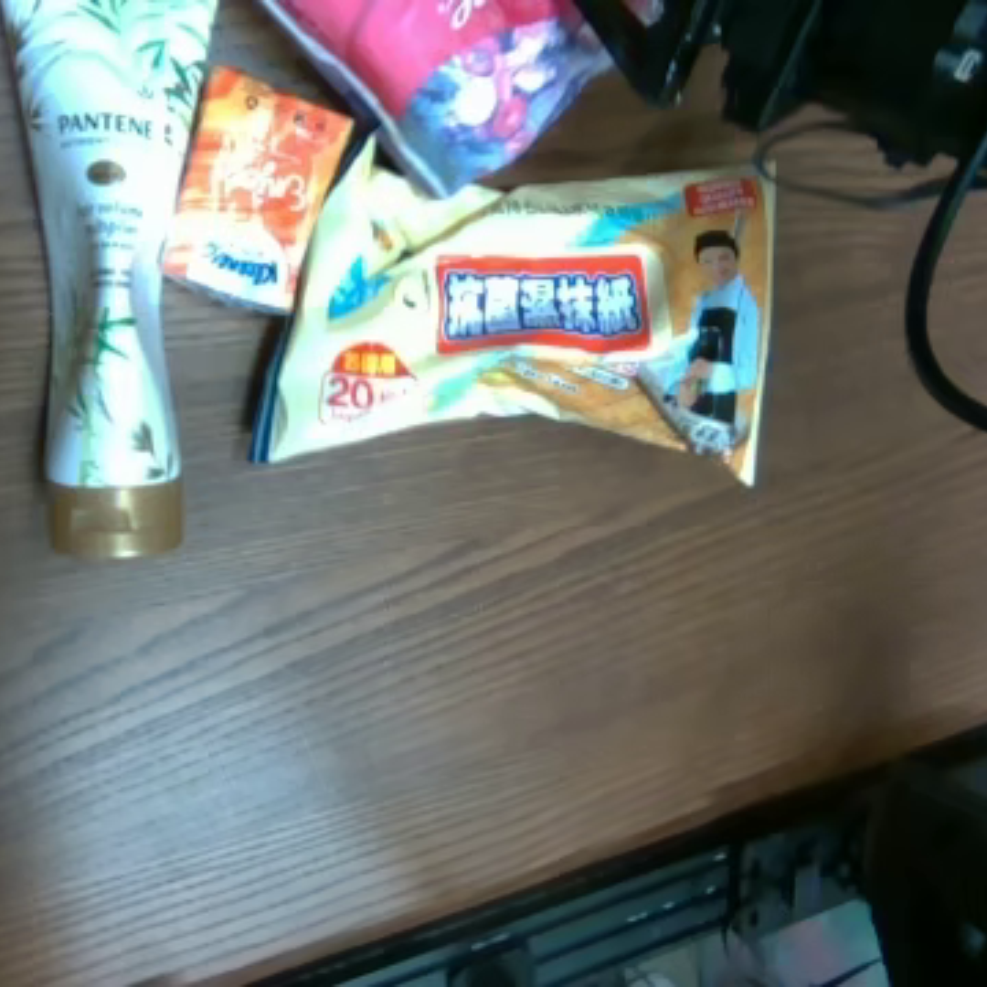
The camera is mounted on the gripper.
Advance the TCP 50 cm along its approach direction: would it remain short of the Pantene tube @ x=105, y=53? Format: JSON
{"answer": false}
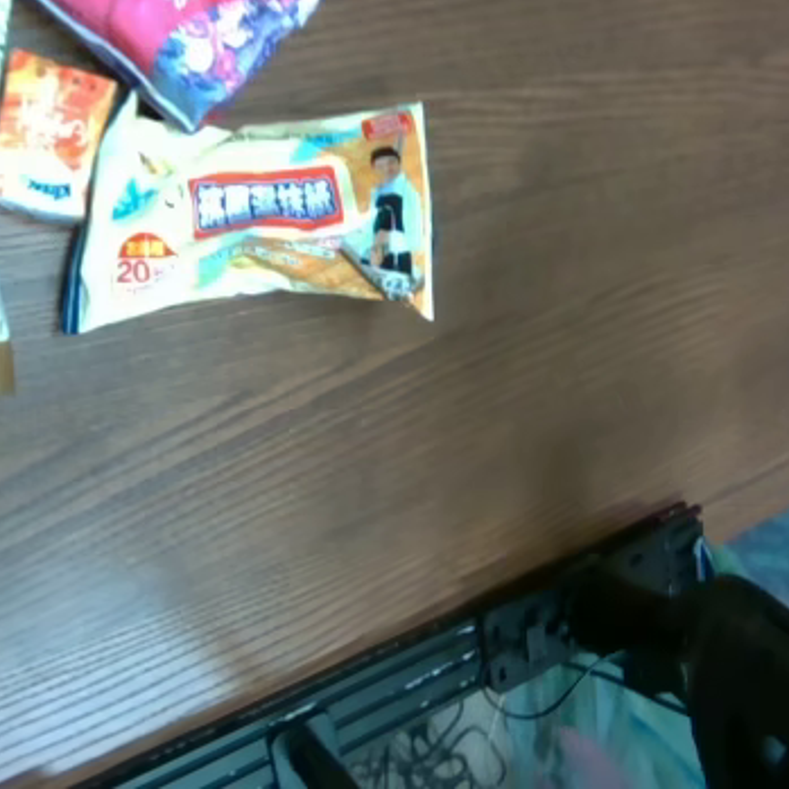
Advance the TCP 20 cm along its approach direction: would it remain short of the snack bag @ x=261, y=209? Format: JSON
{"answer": true}
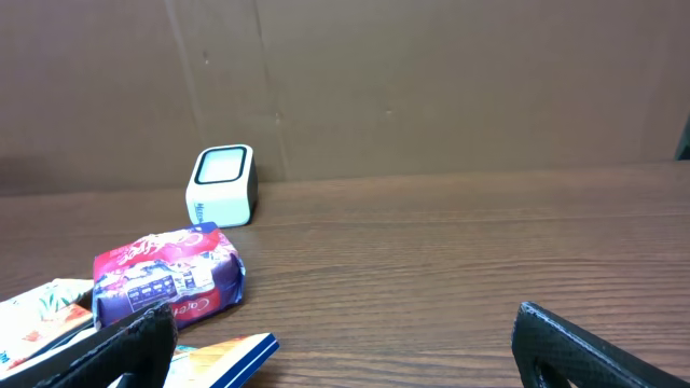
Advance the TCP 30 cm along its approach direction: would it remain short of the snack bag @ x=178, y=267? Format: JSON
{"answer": false}
